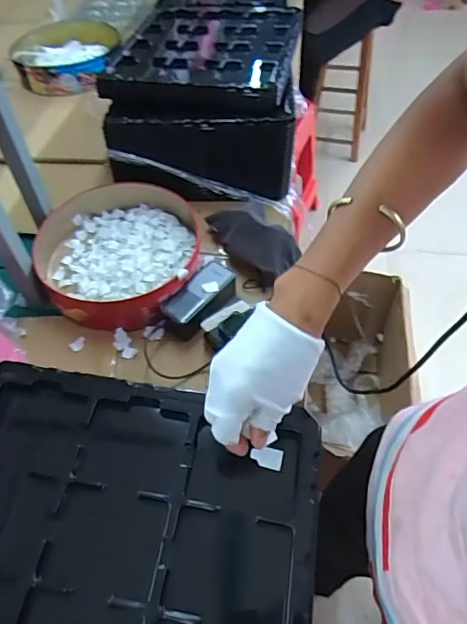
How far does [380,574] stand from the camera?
0.41 metres

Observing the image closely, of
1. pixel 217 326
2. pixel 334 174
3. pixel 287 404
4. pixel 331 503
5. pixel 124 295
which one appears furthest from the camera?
pixel 334 174

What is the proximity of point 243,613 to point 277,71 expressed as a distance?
0.79 m

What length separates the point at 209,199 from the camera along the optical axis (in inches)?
35.28

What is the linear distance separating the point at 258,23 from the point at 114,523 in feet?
3.23

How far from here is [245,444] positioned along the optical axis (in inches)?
17.34

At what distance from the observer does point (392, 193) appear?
0.39 meters

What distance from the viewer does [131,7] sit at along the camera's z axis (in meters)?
1.45

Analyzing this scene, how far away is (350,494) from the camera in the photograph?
911 millimetres

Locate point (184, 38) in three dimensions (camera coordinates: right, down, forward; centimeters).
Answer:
(-10.1, -55.7, 94.9)

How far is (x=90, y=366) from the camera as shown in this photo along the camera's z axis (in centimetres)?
72.2

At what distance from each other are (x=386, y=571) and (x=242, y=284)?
492 mm

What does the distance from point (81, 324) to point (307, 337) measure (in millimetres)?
481

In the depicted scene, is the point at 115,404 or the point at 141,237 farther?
the point at 141,237

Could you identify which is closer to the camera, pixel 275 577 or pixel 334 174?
pixel 275 577

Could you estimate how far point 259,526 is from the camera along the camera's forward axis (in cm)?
41.3

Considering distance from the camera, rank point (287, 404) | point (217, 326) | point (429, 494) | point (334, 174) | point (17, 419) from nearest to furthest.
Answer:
point (429, 494), point (287, 404), point (17, 419), point (217, 326), point (334, 174)

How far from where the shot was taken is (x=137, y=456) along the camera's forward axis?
450 mm

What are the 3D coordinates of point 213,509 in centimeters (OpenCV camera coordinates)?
(-1.8, 16.9, 42.0)

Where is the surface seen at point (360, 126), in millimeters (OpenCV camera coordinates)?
(543, -802, 2081)

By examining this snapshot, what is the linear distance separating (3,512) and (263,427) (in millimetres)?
242

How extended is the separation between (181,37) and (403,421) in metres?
0.85

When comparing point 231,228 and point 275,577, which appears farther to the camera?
point 231,228
